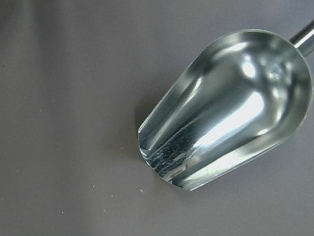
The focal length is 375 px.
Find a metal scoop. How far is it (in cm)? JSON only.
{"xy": [227, 110], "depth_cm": 30.9}
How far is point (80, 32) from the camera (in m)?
0.336
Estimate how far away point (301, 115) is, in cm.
29.6
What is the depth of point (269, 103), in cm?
30.4
